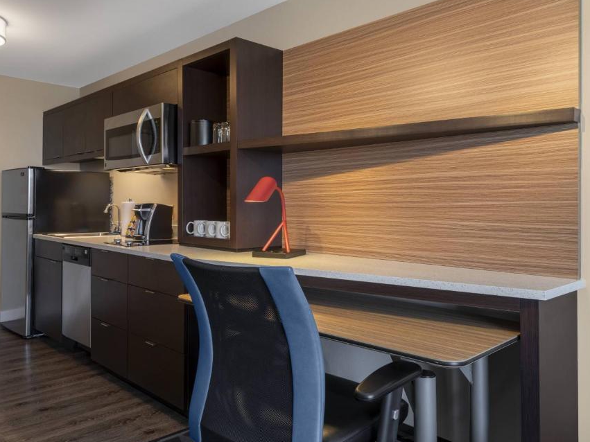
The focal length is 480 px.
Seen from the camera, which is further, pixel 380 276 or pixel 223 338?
pixel 380 276

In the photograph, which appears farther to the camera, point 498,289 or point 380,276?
point 380,276

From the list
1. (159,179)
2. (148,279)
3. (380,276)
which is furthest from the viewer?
(159,179)

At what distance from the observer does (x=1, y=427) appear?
2.37m

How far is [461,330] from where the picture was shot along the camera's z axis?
1.57 m

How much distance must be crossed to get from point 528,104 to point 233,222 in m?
1.51

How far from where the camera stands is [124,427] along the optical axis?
238 centimetres

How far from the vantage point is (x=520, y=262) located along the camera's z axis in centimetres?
191

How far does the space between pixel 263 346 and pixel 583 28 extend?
1585 millimetres

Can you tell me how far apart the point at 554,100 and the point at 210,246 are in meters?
1.87

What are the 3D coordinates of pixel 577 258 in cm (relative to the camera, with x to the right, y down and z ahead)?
(101, 13, 177)

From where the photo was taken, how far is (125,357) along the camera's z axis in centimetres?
289

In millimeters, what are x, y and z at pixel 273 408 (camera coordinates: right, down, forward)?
(-54, 465, 1197)

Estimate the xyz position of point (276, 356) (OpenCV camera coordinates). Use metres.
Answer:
(-0.04, 0.33, 1.19)

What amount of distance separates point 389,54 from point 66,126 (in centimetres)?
313

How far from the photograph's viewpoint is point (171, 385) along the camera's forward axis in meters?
2.54

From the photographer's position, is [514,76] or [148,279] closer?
[514,76]

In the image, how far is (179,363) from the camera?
249 cm

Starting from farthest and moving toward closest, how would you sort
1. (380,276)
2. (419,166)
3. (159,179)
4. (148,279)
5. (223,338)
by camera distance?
(159,179), (148,279), (419,166), (380,276), (223,338)

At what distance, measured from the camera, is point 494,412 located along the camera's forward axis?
1988 mm

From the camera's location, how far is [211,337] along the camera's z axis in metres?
1.35

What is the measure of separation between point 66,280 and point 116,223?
3.02 ft

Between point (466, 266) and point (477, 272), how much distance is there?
5.2 inches
